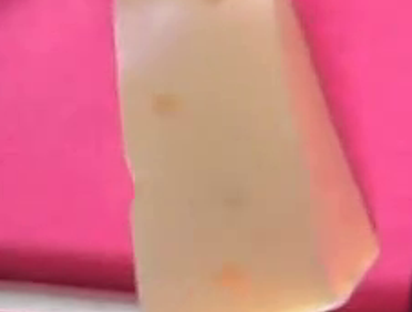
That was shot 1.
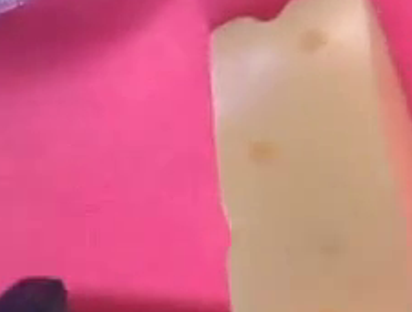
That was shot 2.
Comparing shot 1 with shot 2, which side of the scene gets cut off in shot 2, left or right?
right
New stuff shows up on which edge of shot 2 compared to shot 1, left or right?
left
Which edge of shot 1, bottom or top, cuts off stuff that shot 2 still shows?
top
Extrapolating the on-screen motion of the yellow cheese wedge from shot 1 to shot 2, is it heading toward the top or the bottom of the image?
the bottom
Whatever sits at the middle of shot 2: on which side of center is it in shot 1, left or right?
left
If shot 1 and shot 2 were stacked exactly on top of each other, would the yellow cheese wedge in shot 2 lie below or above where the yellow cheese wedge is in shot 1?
below
